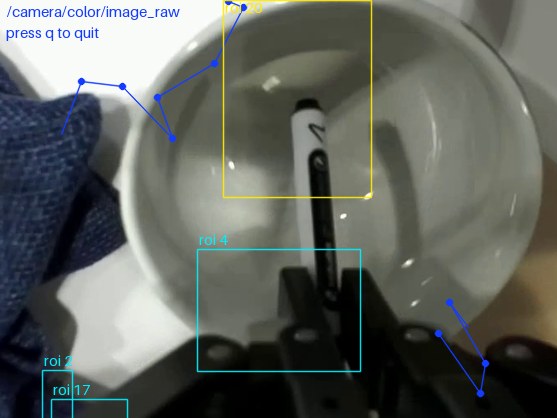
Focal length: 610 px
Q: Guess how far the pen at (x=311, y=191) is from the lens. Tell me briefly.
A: About 6.9 inches.
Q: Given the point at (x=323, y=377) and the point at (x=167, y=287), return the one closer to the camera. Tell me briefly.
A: The point at (x=323, y=377), I think.
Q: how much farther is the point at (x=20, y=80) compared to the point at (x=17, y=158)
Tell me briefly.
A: 1.5 inches.
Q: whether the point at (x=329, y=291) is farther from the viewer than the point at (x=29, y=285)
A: No.
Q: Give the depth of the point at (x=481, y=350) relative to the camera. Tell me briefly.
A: 11.9 inches.
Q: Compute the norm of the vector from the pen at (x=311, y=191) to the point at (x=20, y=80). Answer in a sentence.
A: It's about 5.7 inches.
